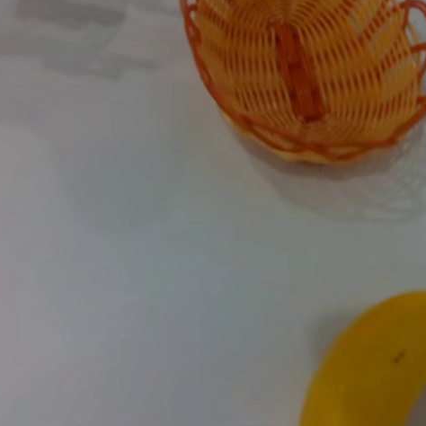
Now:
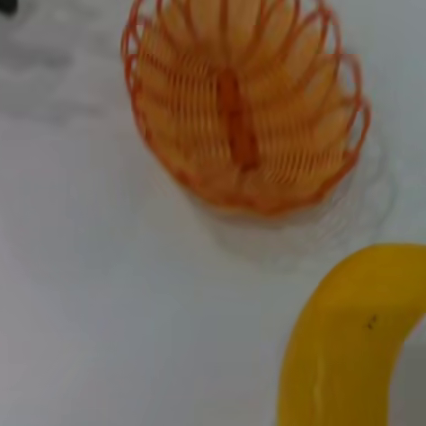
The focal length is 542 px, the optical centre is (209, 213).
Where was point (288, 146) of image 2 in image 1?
[353, 95]
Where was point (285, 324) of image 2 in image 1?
[354, 275]
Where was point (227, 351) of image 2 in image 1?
[294, 302]
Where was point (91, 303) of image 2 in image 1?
[152, 254]
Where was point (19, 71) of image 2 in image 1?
[75, 33]
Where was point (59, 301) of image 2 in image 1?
[120, 252]
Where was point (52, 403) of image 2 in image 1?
[116, 350]
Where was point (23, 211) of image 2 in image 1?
[83, 166]
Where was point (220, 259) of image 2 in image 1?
[283, 210]
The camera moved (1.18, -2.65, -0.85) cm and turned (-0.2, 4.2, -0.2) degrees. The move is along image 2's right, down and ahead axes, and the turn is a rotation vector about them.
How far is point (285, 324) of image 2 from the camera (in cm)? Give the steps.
Match in image 1: (354, 275)
Lens distortion: small
Without the rotation = (354, 275) rotated by (0.2, -4.2, 0.2) degrees = (312, 272)
Disparity in y = 272 - 324 = -52 px
Pixels from centre = 272 - 213 = 59 px
Depth = (focal length * move down - pixels from centre * move ahead) / disparity = (542 * (-2.65) - 59 * (-0.85)) / (-52) = (-1436.3 - (-50.15)) / (-52) = -1386.15 / (-52) = 26.7 cm
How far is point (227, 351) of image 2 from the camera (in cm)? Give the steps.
Match in image 1: (294, 302)
Lens distortion: small
Without the rotation = (294, 302) rotated by (0.2, -4.2, 0.2) degrees = (253, 300)
Disparity in y = 300 - 351 = -51 px
Pixels from centre = 300 - 213 = 87 px
Depth = (focal length * move down - pixels from centre * move ahead) / disparity = (542 * (-2.65) - 87 * (-0.85)) / (-51) = (-1436.3 - (-73.95)) / (-51) = -1362.35 / (-51) = 26.7 cm
